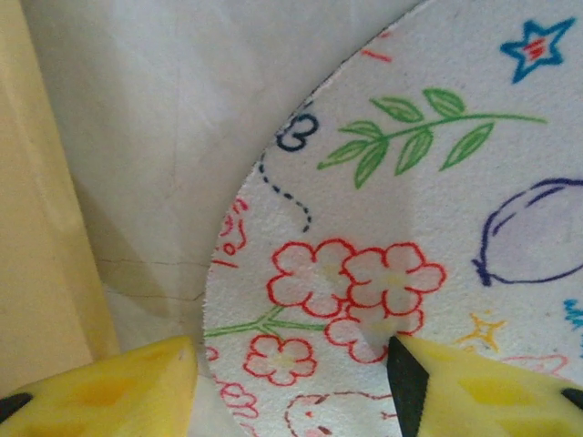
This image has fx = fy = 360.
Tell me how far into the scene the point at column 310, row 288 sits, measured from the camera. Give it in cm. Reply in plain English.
The distance from the camera to the point at column 310, row 288 is 8.4 cm.
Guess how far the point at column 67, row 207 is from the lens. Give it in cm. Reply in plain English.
The depth of the point at column 67, row 207 is 6.8 cm.
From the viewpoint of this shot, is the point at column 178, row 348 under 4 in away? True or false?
True.
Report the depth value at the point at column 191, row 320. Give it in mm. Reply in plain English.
The point at column 191, row 320 is at a depth of 92 mm.
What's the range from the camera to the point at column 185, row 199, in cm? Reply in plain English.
In this image, the depth of the point at column 185, row 199 is roughly 7.5 cm.
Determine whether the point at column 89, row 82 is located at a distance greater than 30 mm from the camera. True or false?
True.
